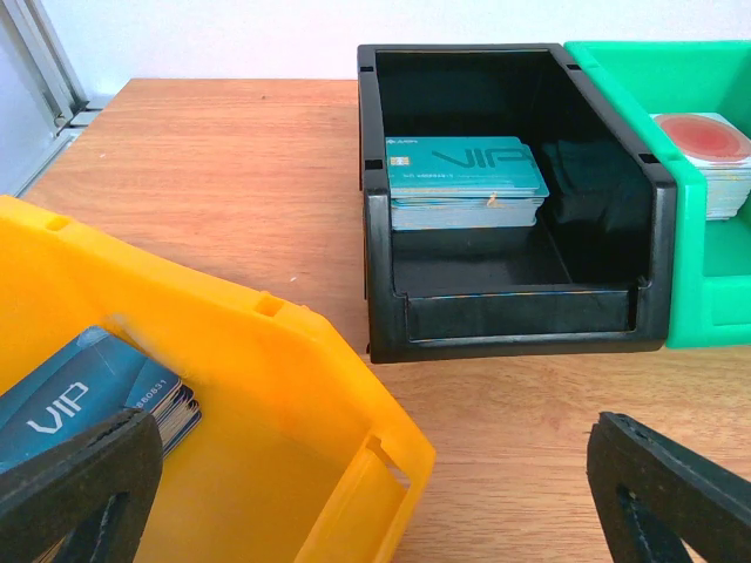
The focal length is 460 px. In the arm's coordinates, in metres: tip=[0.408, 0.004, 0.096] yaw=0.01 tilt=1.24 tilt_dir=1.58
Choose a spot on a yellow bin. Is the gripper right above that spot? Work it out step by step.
Yellow bin: pixel (303, 466)
Spot straight below the gripper: (373, 517)
Offset right in the picture ≈ -0.027 m
Offset up in the picture ≈ 0.029 m
Picture right, in the arm's axes = (cos(yaw), sin(yaw)) = (cos(0.01), sin(0.01)) = (1.000, 0.010)
Picture up, in the arm's axes = (-sin(yaw), cos(yaw)) = (-0.010, 1.000)
Move = offset right × picture right + offset up × picture up = -0.027 × (1.000, 0.010) + 0.029 × (-0.010, 1.000) = (-0.027, 0.029) m
Goal = tip + move = (0.408, 0.004) + (-0.027, 0.029) = (0.381, 0.033) m
Distance to move = √((-0.027)² + 0.029²) = 0.040 m
Lined up (within 0.02 m)? 0.040 ≥ 0.02, so no
